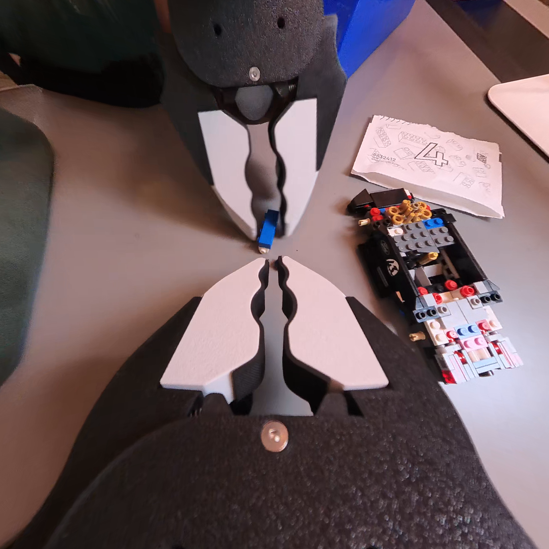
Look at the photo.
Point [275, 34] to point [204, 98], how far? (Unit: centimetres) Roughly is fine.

It's about 5 centimetres.

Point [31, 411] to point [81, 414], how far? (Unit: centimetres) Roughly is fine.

It's about 3 centimetres.

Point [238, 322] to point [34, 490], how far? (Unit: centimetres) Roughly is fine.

It's about 17 centimetres.

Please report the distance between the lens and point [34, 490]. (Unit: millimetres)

It's 130 millimetres away.

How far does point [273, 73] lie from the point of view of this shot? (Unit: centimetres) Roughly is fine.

The camera is 12 centimetres from point [273, 73].

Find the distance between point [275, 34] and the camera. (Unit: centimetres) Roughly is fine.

11 centimetres from the camera.

